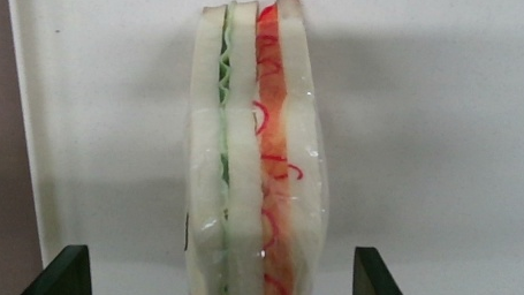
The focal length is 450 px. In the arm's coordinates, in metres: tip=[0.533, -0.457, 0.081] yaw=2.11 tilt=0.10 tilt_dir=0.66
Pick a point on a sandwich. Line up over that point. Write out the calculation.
Sandwich: pixel (256, 184)
Where the gripper would land: (225, 252)
Offset right in the picture ~ 0.011 m
Offset up in the picture ~ 0.027 m
Picture right, in the arm's axes = (cos(yaw), sin(yaw)) = (cos(2.11), sin(2.11)) = (-0.513, 0.858)
Picture up, in the arm's axes = (-sin(yaw), cos(yaw)) = (-0.858, -0.513)
Move = offset right * picture right + offset up * picture up = 0.011 * (-0.513, 0.858) + 0.027 * (-0.858, -0.513) = (-0.029, -0.004) m
New position = tip + move = (0.533, -0.457) + (-0.029, -0.004) = (0.504, -0.461) m
Length of the move = sqrt((-0.029)**2 + (-0.004)**2) = 0.029 m
Lined up already (within 0.02 m)? 0.029 >= 0.02, so no
